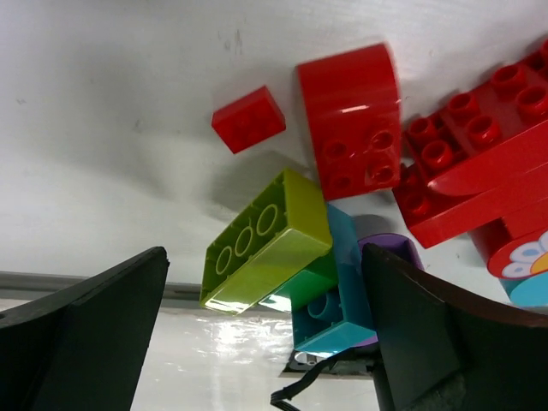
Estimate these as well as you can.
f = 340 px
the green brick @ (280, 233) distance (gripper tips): 1.6 inches
